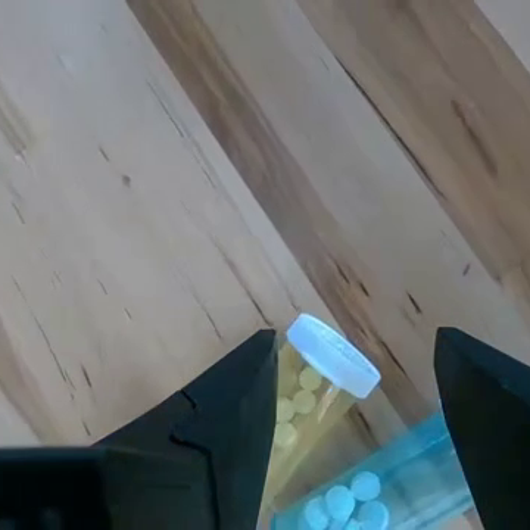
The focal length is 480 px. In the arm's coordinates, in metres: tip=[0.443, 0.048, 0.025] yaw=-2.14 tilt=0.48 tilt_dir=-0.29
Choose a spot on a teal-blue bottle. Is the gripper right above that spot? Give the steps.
Teal-blue bottle: at (376, 483)
Where the gripper would land: (369, 339)
Offset right in the picture ≈ 0.001 m
Offset up in the picture ≈ -0.039 m
Picture right, in the arm's axes = (cos(yaw), sin(yaw)) = (cos(-2.14), sin(-2.14)) = (-0.539, -0.842)
Picture up, in the arm's axes = (-sin(yaw), cos(yaw)) = (0.842, -0.539)
Move = offset right * picture right + offset up * picture up = 0.001 * (-0.539, -0.842) + (-0.039) * (0.842, -0.539) = (-0.033, 0.020) m
New position = tip + move = (0.443, 0.048) + (-0.033, 0.020) = (0.410, 0.068) m
Distance to move = sqrt((-0.033)^2 + 0.020^2) = 0.039 m
Lined up (within 0.02 m)? 0.039 >= 0.02, so no
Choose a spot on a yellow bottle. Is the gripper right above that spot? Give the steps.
Yellow bottle: at (308, 390)
Where the gripper would land: (369, 339)
Offset right in the picture ≈ -0.019 m
Offset up in the picture ≈ -0.015 m
Picture right, in the arm's axes = (cos(yaw), sin(yaw)) = (cos(-2.14), sin(-2.14)) = (-0.539, -0.842)
Picture up, in the arm's axes = (-sin(yaw), cos(yaw)) = (0.842, -0.539)
Move = offset right * picture right + offset up * picture up = -0.019 * (-0.539, -0.842) + (-0.015) * (0.842, -0.539) = (-0.002, 0.024) m
New position = tip + move = (0.443, 0.048) + (-0.002, 0.024) = (0.441, 0.072) m
Distance to move = sqrt((-0.002)^2 + 0.024^2) = 0.024 m
Lined up (within 0.02 m)? 0.024 >= 0.02, so no
